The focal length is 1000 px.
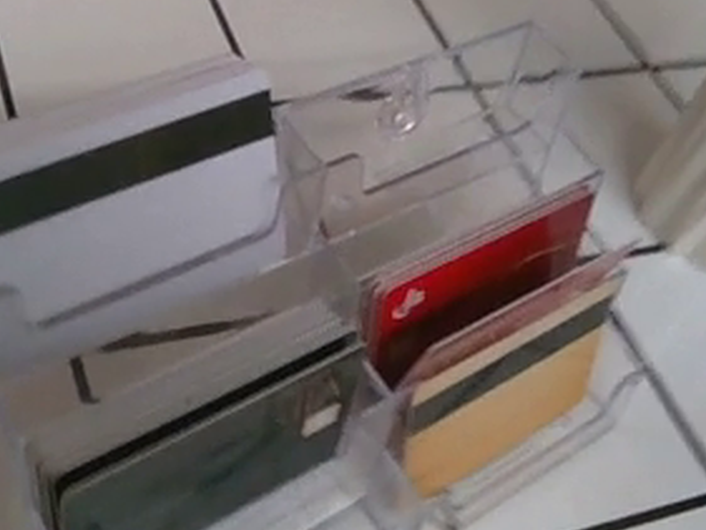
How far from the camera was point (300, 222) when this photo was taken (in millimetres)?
266

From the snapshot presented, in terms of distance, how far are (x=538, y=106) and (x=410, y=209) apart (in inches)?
3.85

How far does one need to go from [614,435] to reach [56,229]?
213 mm

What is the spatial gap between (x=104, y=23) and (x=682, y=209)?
9.71 inches

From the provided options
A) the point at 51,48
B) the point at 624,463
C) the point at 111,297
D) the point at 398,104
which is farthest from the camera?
the point at 398,104

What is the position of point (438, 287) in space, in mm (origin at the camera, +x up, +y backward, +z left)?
(-6, -278, -23)

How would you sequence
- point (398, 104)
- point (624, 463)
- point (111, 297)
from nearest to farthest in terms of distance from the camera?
point (111, 297)
point (624, 463)
point (398, 104)

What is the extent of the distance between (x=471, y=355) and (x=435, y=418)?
21mm

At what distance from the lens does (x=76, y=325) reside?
23.1 centimetres

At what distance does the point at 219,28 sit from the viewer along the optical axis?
42.9 centimetres

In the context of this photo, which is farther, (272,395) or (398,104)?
(398,104)

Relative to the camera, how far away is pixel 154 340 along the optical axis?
1.062 ft

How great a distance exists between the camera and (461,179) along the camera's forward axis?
408mm

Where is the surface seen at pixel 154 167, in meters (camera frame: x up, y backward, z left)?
(0.023, -0.233, 0.047)

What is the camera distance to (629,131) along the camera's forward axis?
0.455 metres

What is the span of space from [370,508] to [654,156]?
7.85 inches

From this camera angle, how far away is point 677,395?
1.208ft

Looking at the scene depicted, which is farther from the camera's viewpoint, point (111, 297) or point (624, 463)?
point (624, 463)

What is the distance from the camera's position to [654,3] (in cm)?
52.6

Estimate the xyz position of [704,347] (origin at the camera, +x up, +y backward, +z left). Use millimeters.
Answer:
(-31, -387, -131)

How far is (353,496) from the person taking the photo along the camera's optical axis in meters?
0.303

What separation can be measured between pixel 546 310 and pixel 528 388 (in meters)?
0.031

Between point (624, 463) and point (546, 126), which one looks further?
point (546, 126)
